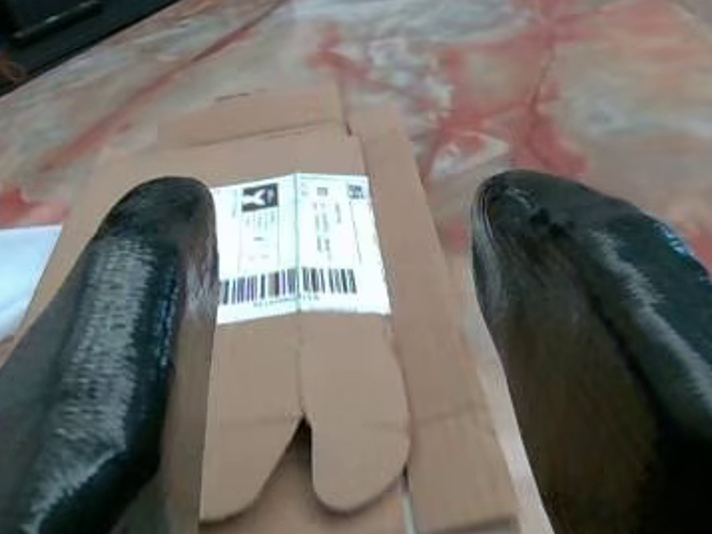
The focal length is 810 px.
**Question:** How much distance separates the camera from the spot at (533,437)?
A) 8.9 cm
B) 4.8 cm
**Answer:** A

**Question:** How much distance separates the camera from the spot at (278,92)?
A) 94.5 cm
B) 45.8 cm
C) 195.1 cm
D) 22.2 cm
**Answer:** B

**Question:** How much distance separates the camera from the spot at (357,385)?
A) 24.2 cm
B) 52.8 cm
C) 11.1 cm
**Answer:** A

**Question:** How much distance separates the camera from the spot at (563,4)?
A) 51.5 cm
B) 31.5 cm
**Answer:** A

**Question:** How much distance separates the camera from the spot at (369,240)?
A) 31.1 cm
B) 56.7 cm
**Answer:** A

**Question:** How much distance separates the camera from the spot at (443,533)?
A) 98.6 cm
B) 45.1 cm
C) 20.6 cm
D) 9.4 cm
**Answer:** C

